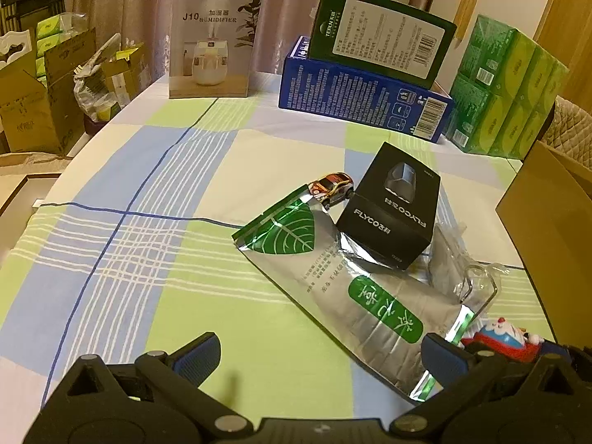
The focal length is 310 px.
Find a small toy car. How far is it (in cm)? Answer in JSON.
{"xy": [333, 188], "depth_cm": 30.9}
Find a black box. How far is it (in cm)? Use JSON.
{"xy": [387, 216], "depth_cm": 25.3}
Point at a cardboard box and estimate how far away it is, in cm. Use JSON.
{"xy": [314, 86], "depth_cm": 41.8}
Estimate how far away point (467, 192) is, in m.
0.411
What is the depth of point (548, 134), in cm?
56.3
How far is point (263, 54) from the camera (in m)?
1.185
